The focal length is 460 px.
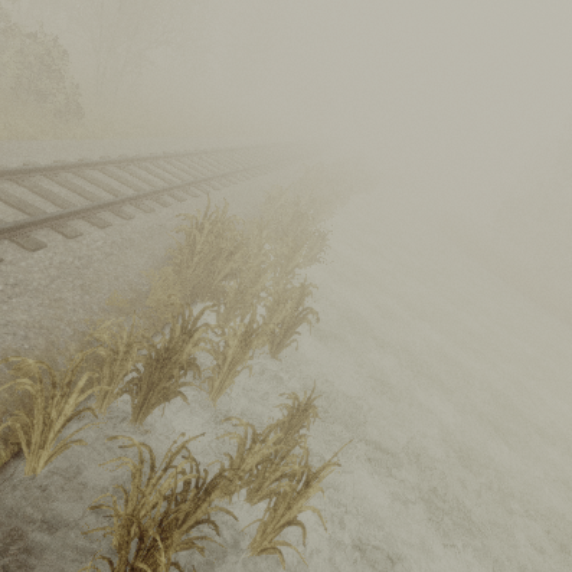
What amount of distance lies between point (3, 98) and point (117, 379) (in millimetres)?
11673

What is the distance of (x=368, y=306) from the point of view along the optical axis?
15748mm

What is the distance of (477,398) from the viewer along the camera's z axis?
13.1 metres

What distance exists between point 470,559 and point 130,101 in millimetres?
22506

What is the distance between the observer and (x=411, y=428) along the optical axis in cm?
978

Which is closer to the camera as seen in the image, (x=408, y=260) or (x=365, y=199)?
(x=408, y=260)

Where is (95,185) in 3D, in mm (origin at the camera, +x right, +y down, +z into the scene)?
(-4433, -2279, 11074)

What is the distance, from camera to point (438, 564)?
6.54m

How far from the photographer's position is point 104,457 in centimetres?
549

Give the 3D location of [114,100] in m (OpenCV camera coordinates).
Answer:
(-7.57, -8.03, 21.46)

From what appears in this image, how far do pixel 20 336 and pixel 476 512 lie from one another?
8148 millimetres

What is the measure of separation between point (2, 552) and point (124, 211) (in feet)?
25.1

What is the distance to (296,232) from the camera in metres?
14.7

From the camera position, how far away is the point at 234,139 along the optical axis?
92.3 ft

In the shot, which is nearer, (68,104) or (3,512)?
(3,512)

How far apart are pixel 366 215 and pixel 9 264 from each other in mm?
27169

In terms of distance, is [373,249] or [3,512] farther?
[373,249]

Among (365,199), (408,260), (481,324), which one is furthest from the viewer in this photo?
(365,199)

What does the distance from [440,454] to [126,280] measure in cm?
719

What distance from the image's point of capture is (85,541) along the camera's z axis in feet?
14.7

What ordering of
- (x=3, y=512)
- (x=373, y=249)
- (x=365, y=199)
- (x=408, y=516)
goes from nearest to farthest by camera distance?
(x=3, y=512) → (x=408, y=516) → (x=373, y=249) → (x=365, y=199)
